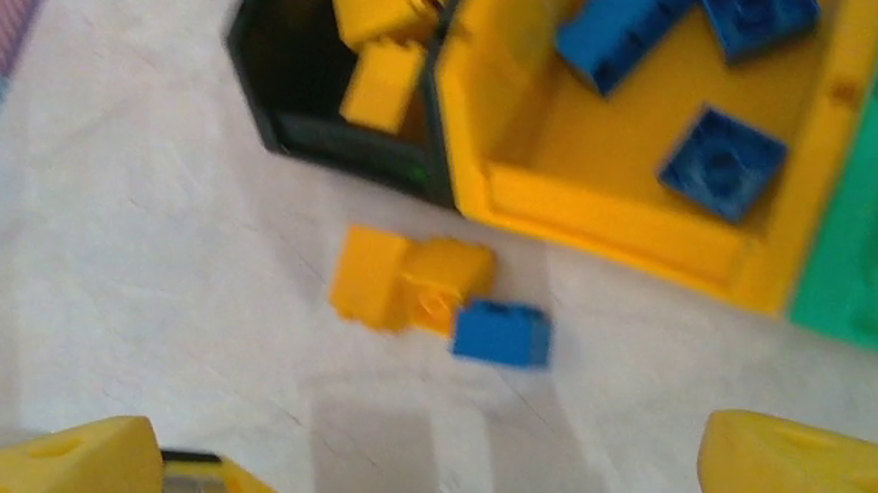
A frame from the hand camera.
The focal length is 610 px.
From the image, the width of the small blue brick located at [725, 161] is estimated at 3 centimeters.
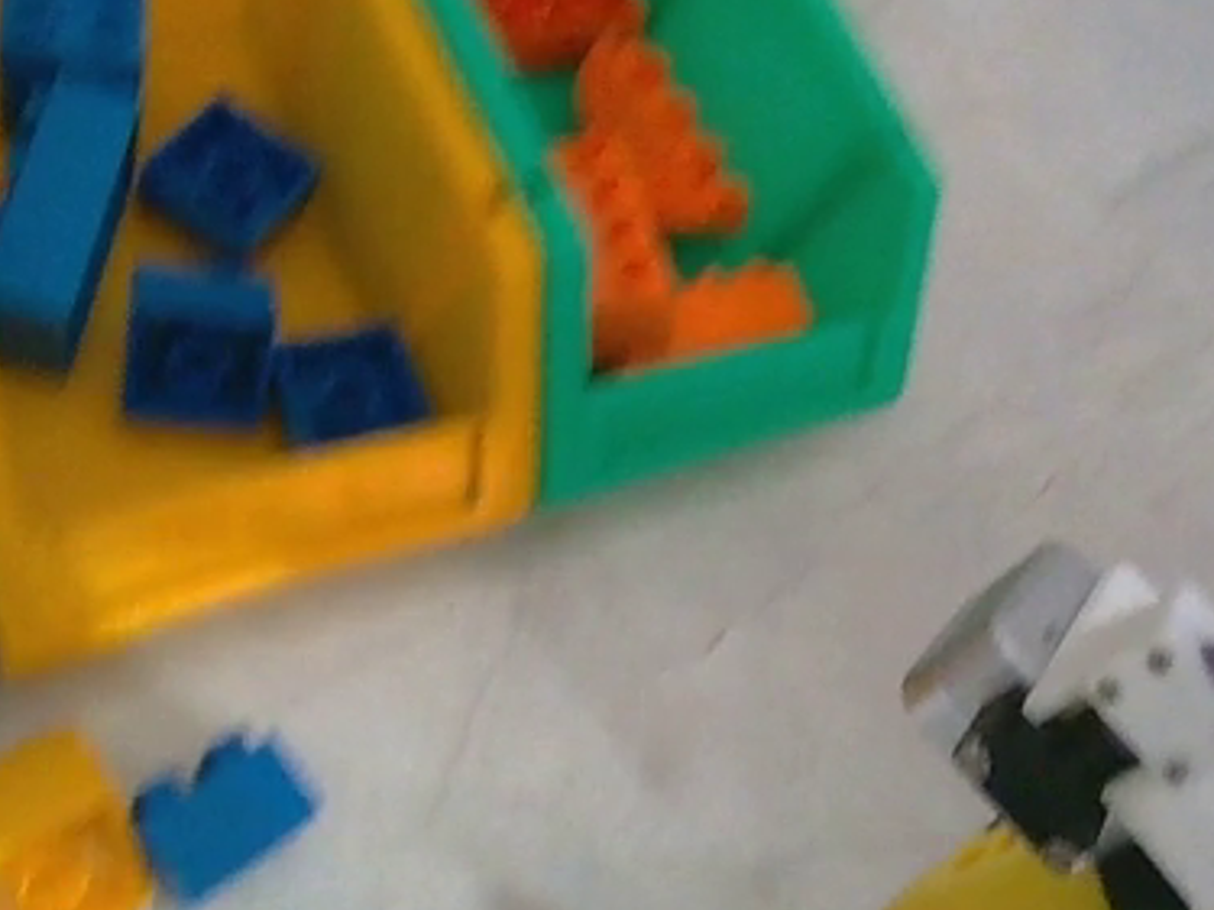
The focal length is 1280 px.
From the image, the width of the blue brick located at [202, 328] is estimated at 3 centimeters.
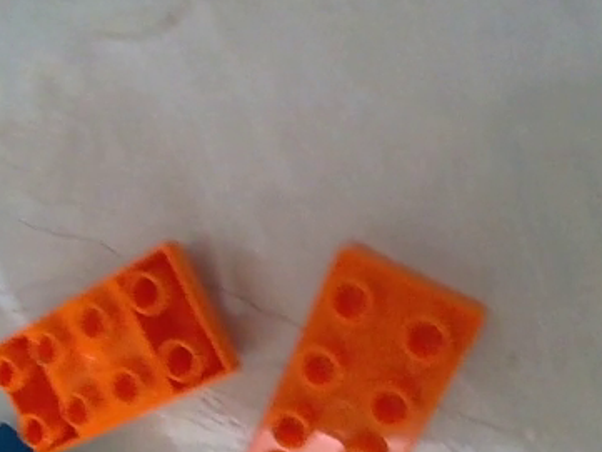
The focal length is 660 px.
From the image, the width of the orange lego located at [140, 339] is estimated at 3 centimeters.
